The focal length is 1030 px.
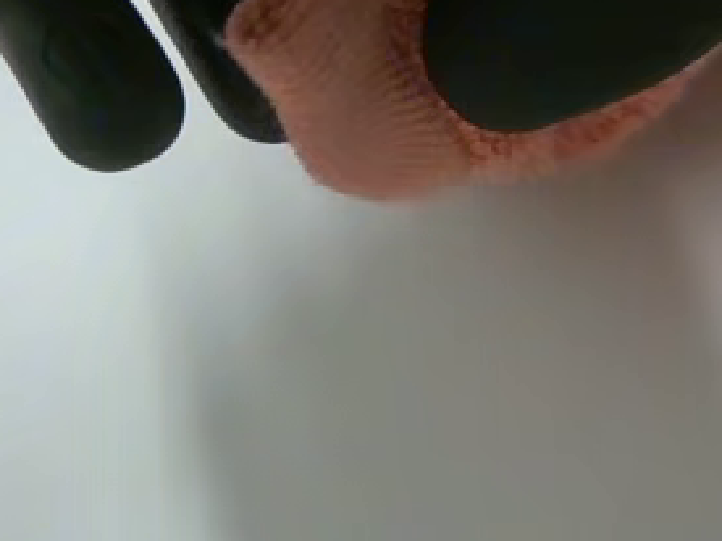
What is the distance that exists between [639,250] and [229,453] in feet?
0.306

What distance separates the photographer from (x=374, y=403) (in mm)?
208

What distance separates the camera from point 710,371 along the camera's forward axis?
0.177 metres

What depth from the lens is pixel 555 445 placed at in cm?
18.3

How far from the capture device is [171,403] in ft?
0.777

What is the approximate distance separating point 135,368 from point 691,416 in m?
0.131

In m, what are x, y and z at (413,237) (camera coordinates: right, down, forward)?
(0.011, -0.007, 0.223)

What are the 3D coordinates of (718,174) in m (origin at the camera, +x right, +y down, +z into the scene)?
(0.069, -0.019, 0.197)

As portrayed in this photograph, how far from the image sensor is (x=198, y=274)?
25.4 centimetres

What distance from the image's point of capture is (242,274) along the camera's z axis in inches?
9.68

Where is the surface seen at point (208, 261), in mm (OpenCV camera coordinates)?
(-37, -3, 255)

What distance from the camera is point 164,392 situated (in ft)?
0.785

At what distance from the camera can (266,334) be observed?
232 mm

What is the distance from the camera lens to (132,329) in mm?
256

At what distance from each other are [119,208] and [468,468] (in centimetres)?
13.9
